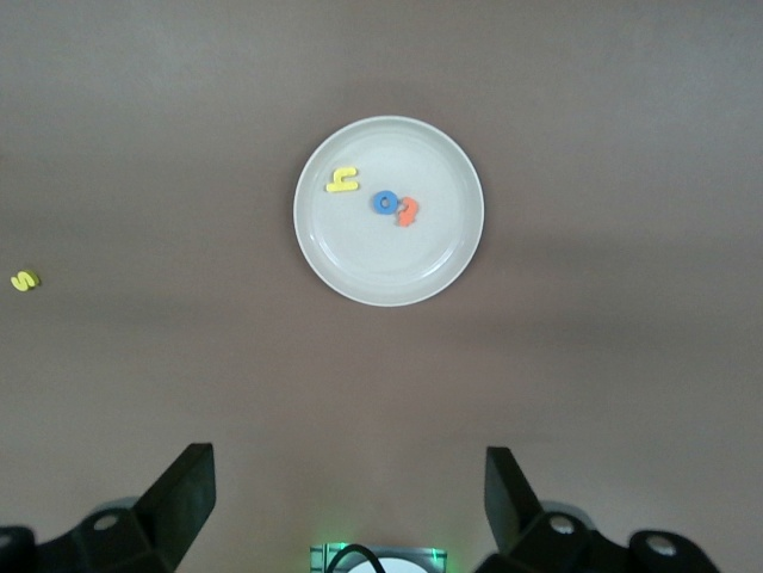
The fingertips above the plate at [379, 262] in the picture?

no

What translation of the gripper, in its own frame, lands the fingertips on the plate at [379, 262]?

0.3 inches right, then 1.9 inches up, then 14.1 inches forward

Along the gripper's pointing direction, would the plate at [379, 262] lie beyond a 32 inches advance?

no

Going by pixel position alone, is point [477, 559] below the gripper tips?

yes

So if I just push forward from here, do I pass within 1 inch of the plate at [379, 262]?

no

